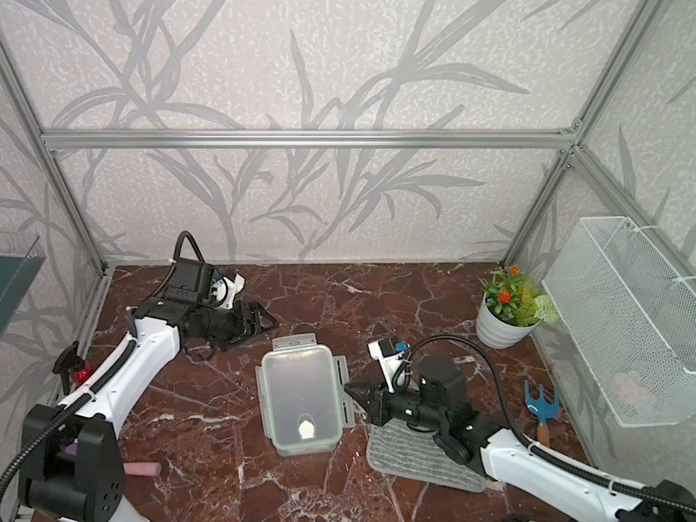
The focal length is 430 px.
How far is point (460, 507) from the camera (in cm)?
82.0
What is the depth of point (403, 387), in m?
0.731
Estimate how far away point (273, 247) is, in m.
1.233
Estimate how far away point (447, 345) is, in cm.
106.4
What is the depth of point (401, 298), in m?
1.155
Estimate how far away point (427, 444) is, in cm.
89.4
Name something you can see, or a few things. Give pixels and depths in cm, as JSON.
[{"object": "potted plant white pot", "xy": [492, 331], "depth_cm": 99.0}, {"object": "white wire basket", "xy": [666, 353], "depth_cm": 62.1}, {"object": "aluminium frame rails", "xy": [570, 139], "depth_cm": 95.2}]
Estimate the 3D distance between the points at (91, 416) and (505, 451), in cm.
51.9
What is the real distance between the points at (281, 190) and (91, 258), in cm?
58.3
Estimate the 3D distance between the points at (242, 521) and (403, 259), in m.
0.821
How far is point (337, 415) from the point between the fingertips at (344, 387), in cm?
5.8
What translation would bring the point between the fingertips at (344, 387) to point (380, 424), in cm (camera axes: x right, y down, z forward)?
4.7, 4.6, -9.1
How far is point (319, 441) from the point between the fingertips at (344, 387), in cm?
11.9
